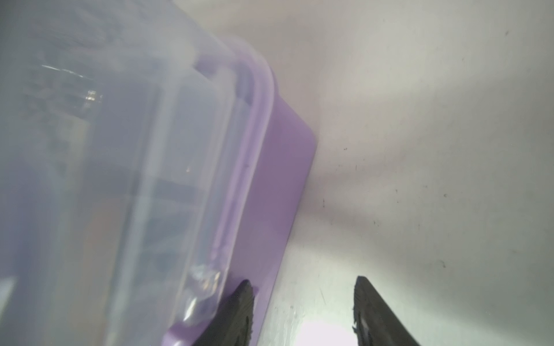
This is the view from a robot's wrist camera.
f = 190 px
### Identify the one closer to the camera: pixel 460,236 or pixel 393,322. Reply in plain English.
Pixel 393,322 is closer.

### Guess how far pixel 461,228 is from the lens. Reply in plain English.
It's about 10.4 cm away.

### i need the depth for pixel 462,150
Reply in plain English.
Roughly 10.7 cm.

### What's the distance from my viewpoint to pixel 347,108? Reply in plain English.
13.8 cm.

